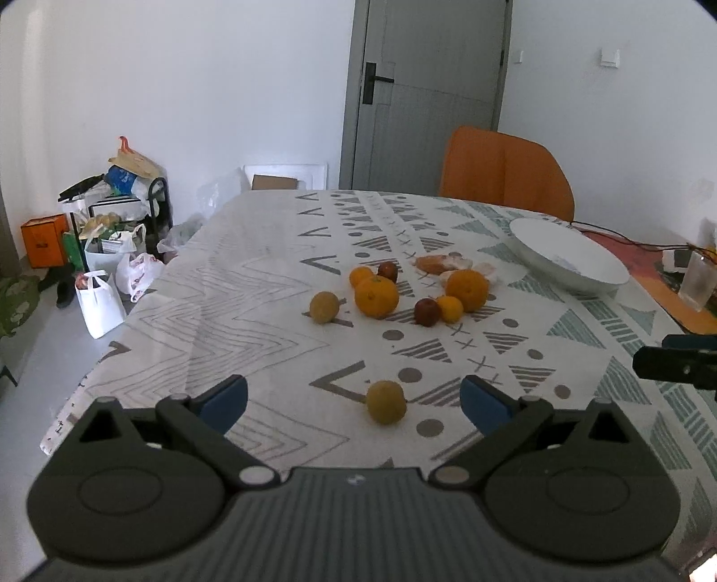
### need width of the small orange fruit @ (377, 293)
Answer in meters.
Probably around 0.039 meters.

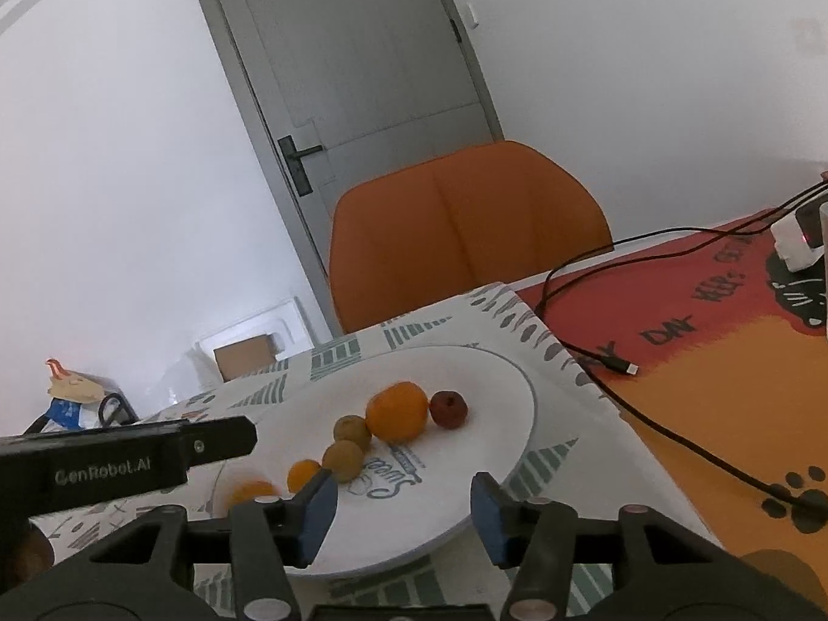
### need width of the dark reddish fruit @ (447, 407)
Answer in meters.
Probably around 0.026 meters.

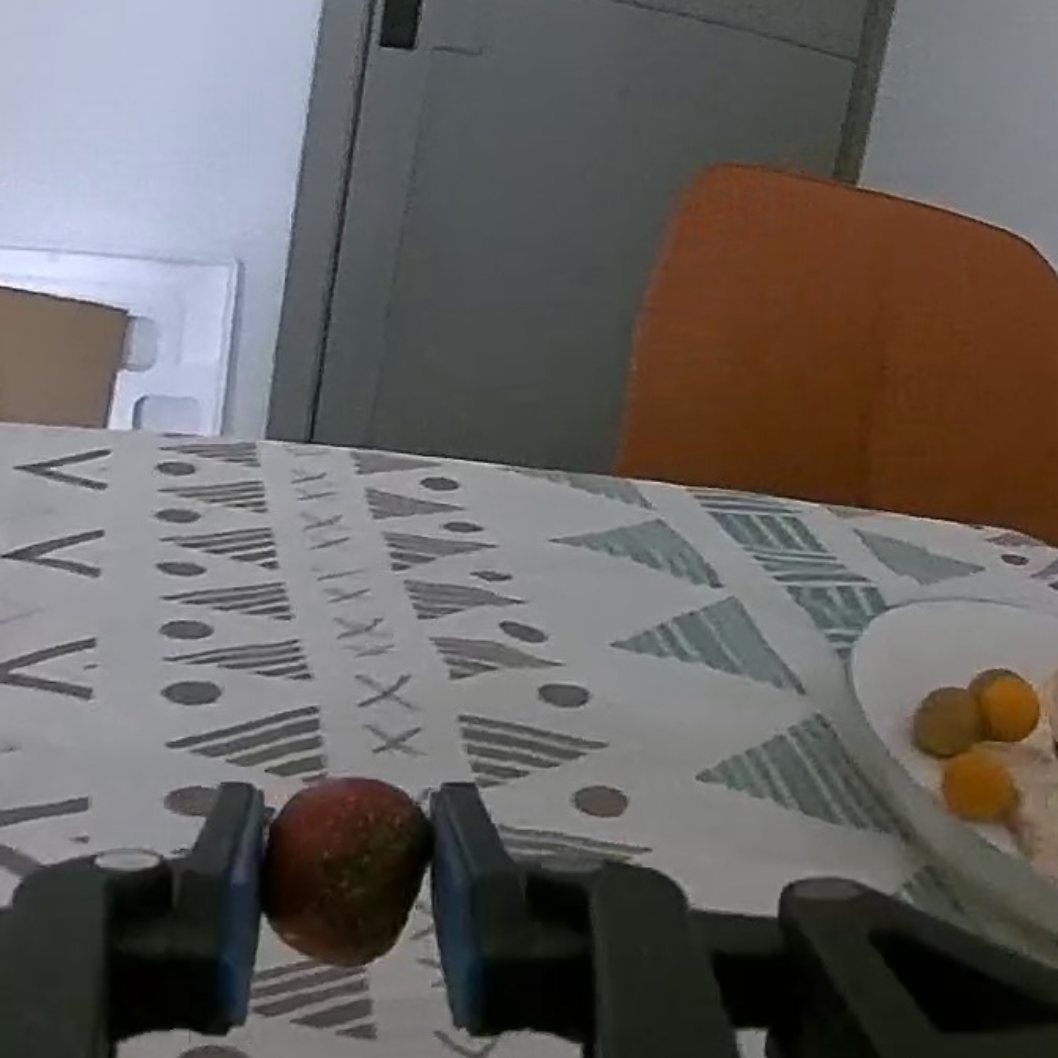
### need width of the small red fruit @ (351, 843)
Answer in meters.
Probably around 0.019 meters.

